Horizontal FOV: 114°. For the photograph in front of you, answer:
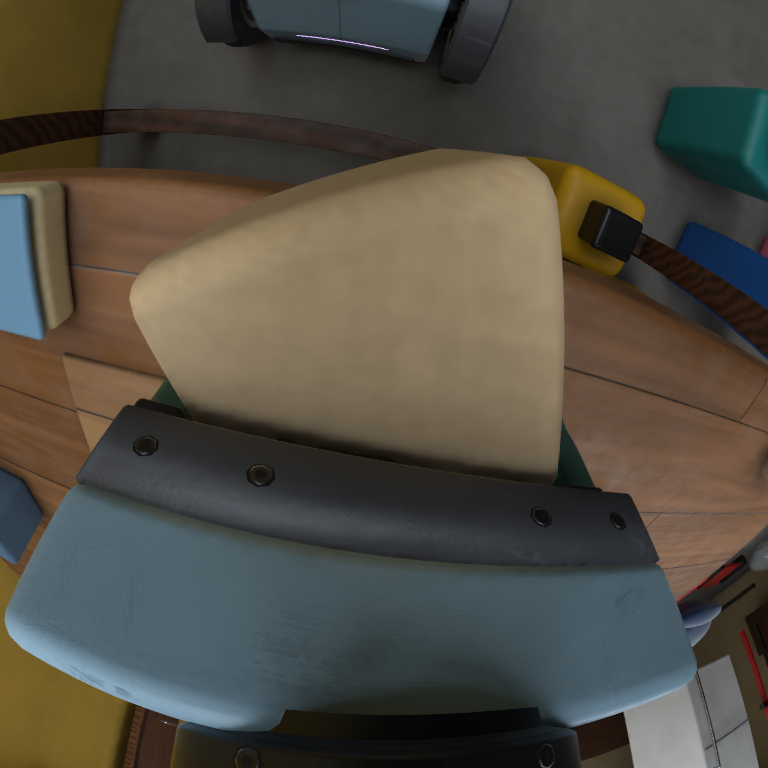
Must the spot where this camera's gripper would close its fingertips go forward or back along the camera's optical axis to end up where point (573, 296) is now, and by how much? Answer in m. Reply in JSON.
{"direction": "forward", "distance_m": 0.041}

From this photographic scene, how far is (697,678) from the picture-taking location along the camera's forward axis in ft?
4.877

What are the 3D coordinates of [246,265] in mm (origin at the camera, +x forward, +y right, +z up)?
(54, -21, 18)

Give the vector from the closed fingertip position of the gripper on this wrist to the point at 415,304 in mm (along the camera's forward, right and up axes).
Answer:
(-94, 5, -5)

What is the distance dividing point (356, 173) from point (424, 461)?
0.068 m

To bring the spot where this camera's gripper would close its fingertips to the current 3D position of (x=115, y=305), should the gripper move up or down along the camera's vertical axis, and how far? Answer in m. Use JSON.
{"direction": "up", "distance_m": 0.031}

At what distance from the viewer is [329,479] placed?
6.2cm

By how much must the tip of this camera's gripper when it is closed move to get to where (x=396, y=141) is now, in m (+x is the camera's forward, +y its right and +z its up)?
(0.460, 0.023, 0.426)

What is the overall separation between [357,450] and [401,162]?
6.5 cm

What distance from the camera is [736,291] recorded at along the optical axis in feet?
1.450

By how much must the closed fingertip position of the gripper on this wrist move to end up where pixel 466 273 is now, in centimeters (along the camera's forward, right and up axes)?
(-9.7, 1.2, -0.1)

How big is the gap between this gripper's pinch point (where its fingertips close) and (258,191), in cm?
10.1

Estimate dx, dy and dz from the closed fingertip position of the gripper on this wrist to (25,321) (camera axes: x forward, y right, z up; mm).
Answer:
(3, -209, 19)

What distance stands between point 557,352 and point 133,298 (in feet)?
0.250

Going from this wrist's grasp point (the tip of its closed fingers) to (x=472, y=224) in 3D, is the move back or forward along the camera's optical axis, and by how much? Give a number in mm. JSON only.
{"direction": "back", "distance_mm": 102}

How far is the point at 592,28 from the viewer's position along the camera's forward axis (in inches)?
23.15

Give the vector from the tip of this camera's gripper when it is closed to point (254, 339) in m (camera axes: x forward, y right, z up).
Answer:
(-0.091, -0.021, -0.010)

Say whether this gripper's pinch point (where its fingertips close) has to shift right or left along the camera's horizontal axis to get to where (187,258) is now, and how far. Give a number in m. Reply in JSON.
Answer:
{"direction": "left", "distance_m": 0.032}

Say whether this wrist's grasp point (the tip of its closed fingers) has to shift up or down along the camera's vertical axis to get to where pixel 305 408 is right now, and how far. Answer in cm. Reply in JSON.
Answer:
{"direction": "down", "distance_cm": 2.1}

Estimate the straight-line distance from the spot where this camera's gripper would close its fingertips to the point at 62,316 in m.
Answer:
0.202
